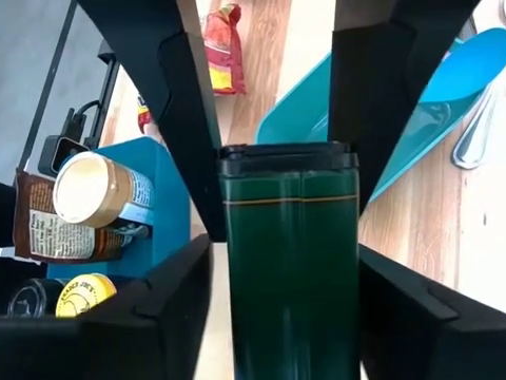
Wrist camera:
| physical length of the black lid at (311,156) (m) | 0.03 |
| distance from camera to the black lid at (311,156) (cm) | 7 |
